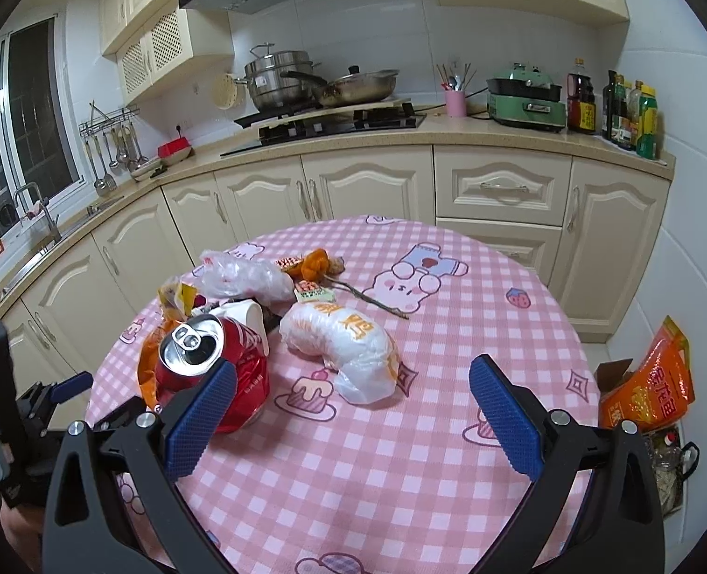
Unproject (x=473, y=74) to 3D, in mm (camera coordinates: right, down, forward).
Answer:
(506, -883, 882)

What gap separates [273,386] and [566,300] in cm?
101.3

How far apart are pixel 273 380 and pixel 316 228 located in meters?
0.291

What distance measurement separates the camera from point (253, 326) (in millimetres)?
240

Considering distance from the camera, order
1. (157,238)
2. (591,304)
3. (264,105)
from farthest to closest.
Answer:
(157,238)
(264,105)
(591,304)

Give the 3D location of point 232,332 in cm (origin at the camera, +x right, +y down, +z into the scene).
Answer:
(-7.9, 3.0, 17.5)

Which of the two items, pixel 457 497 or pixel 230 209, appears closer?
pixel 457 497

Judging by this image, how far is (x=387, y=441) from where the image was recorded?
0.184 m

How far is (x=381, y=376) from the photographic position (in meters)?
0.200

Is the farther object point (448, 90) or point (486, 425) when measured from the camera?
point (448, 90)

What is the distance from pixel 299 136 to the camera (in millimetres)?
872

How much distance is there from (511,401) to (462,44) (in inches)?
52.38

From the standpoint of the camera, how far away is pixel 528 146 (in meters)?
0.586

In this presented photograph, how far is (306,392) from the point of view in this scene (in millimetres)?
228

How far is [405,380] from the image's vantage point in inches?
8.78

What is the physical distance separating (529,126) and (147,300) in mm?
1665

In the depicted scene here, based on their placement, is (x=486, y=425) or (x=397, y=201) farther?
(x=397, y=201)

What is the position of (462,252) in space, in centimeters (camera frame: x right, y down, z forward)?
(14.0, -4.3, 35.1)

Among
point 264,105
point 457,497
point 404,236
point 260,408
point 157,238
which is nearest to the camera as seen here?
point 457,497

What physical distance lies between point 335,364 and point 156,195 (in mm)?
1353

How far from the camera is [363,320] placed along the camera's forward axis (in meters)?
0.220

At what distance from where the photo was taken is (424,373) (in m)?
0.225

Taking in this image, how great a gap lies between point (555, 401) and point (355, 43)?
1406 mm
